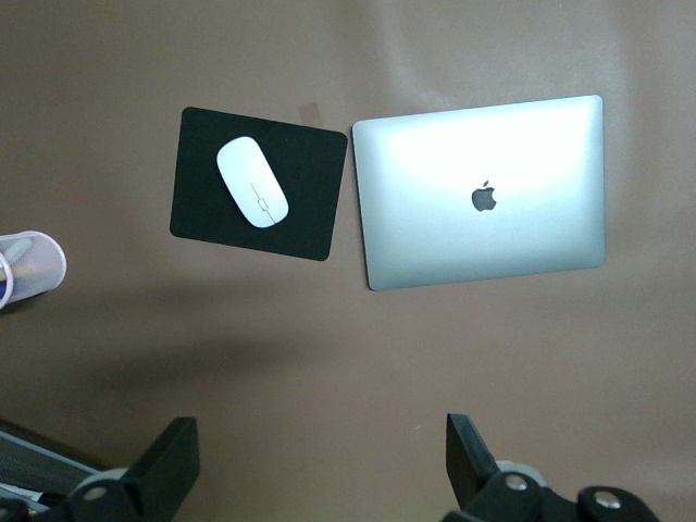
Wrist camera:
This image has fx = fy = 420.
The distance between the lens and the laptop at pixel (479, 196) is 522 mm.
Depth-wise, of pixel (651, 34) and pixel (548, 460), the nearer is pixel (651, 34).
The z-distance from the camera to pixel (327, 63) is 504 mm.
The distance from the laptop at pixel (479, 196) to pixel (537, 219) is 80 mm.
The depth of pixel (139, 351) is 567 mm.
